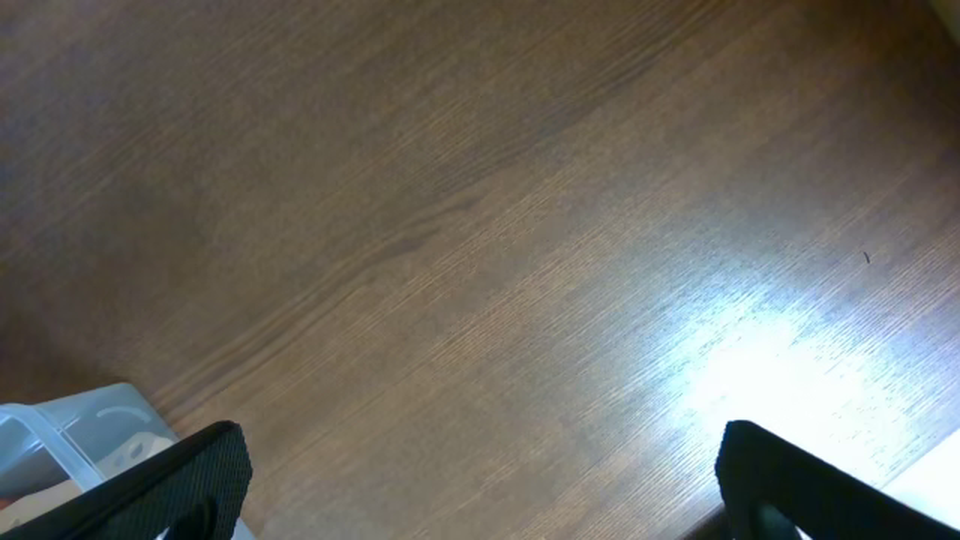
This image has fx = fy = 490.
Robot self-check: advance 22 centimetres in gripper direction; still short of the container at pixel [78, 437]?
No.
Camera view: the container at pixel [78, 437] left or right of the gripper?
left
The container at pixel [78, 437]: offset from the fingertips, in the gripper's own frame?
23.4 centimetres left, 13.7 centimetres down and 14.3 centimetres forward.
